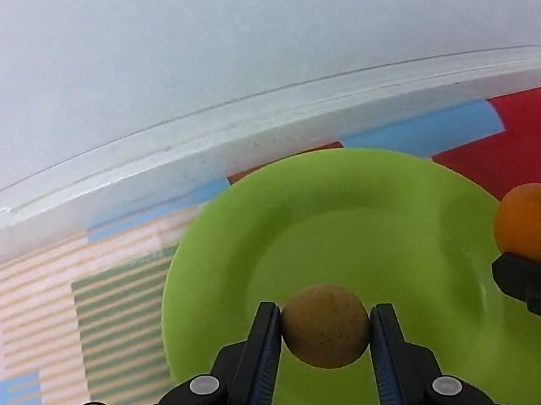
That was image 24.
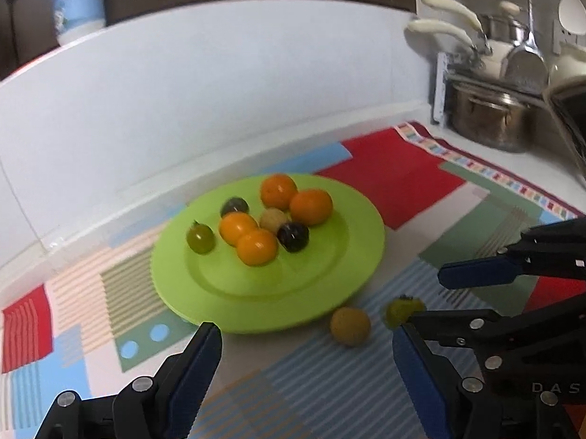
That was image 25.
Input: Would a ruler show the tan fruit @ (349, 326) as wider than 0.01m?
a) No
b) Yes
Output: b
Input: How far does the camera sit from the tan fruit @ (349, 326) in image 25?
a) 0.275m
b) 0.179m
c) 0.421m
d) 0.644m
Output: b
